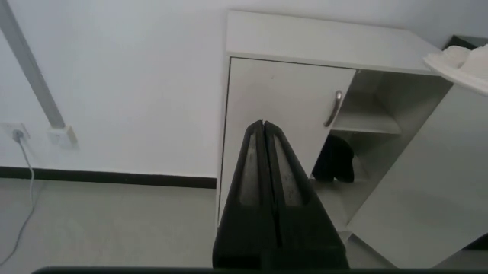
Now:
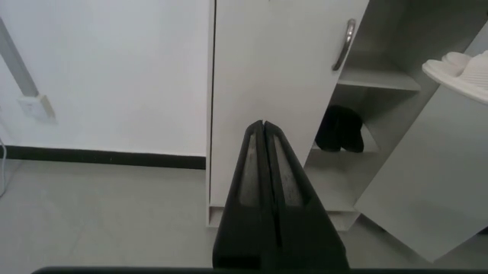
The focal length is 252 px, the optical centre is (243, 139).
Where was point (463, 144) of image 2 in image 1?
[436, 184]
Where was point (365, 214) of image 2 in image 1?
[356, 234]
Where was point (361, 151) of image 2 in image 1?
[351, 181]
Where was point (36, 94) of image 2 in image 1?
[63, 126]
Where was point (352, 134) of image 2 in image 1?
[345, 165]
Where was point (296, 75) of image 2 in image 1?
[295, 130]
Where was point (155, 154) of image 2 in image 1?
[167, 176]
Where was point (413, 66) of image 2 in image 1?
[397, 110]
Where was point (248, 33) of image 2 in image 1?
[255, 102]
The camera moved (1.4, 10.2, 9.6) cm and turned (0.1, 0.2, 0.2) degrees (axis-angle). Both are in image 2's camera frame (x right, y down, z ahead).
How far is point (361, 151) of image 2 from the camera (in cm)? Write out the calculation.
Match in image 1: (351, 181)
Lens distortion: small
Without the rotation = (351, 181) rotated by (-0.1, -0.2, -0.2) degrees = (350, 181)
Disparity in y = 181 − 151 = 30 px
Pixels from centre = 181 − 139 = 42 px
Depth = (focal length × move down − pixels from centre × move ahead) / disparity = (252 × 10.2 − 42 × 9.6) / 30 = (2570.4 − 403.2) / 30 = 2167.2 / 30 = 72.2 cm
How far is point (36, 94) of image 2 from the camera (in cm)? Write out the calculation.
Match in image 1: (63, 126)
Lens distortion: small
Without the rotation = (63, 126) rotated by (-0.1, -0.2, -0.2) degrees = (62, 127)
Disparity in y = 127 − 94 = 33 px
Pixels from centre = 127 − 139 = -12 px
Depth = (focal length × move down − pixels from centre × move ahead) / disparity = (252 × 10.2 − (-12) × 9.6) / 33 = (2570.4 − (-115.2)) / 33 = 2685.6 / 33 = 81.4 cm
